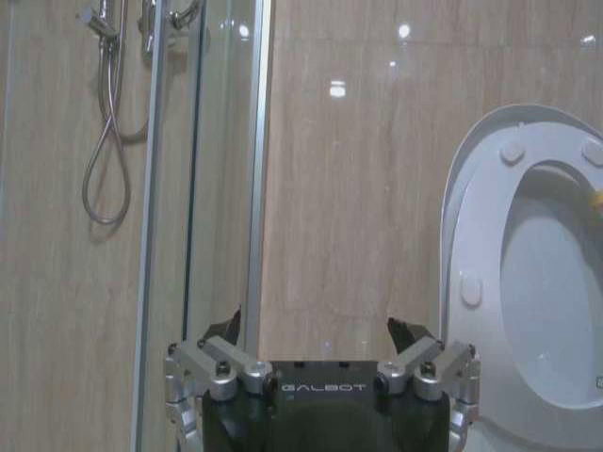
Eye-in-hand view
Q1. I'm trying to tell which is farther from the camera, the surface at (364,71) or the surface at (509,117).
A1. the surface at (364,71)

Q2. i need the depth for the surface at (233,162)
[millimetres]
A2. 760 millimetres

Q3. farther from camera: the surface at (574,95) or the surface at (560,325)?
A3. the surface at (574,95)

Q4. Say the depth of the surface at (252,299). [millimetres]
A4. 839 millimetres

Q5. How far away does the surface at (23,397) sit from the point where this was shot (millimetres)?
A5. 905 millimetres

Q6. If you measured straight from the surface at (574,95) to the surface at (252,299) with a ruler, what would you get (millimetres)?
A6. 959 millimetres

Q7. How far does the surface at (23,397) sit from the surface at (233,162) (millimetres)?
A7. 830 millimetres

Q8. If I drew a straight line from the surface at (509,117) to the surface at (560,325), how long would it be (millimetres)?
A8. 312 millimetres

